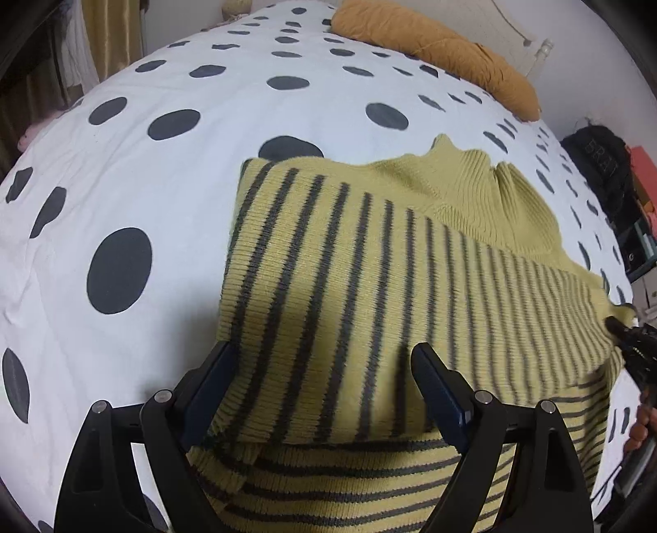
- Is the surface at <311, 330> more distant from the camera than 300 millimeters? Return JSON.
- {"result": false}
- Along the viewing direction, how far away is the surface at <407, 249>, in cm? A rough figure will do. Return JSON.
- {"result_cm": 17}
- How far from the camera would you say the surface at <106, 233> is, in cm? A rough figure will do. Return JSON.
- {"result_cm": 14}
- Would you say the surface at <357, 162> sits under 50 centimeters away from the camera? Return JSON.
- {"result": true}
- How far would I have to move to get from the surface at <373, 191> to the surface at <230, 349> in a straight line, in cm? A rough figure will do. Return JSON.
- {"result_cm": 15}
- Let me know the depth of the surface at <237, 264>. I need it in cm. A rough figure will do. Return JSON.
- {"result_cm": 14}
